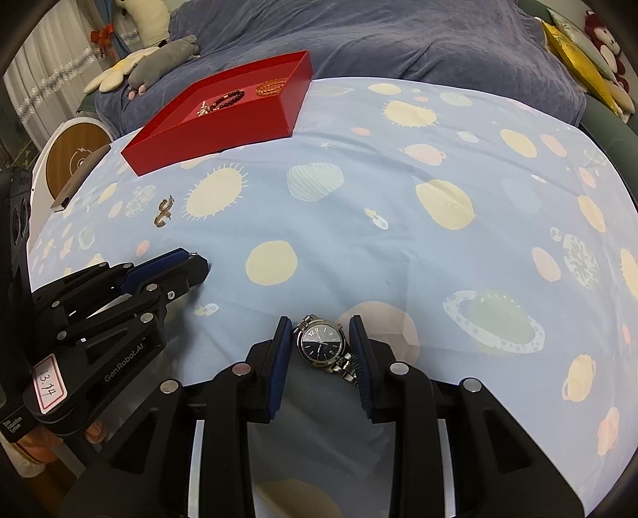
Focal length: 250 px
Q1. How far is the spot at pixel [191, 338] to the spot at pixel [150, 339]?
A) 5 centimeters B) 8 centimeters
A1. A) 5 centimeters

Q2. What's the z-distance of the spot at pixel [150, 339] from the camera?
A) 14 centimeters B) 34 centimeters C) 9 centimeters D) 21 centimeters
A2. C) 9 centimeters

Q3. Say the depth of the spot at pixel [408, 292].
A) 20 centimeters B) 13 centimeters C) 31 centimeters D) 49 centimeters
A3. B) 13 centimeters

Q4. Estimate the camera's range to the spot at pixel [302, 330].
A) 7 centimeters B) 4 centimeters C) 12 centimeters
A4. C) 12 centimeters

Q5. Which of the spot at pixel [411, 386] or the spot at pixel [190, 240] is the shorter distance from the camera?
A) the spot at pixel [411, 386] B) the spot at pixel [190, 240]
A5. A) the spot at pixel [411, 386]

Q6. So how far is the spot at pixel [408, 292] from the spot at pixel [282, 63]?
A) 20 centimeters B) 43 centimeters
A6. B) 43 centimeters

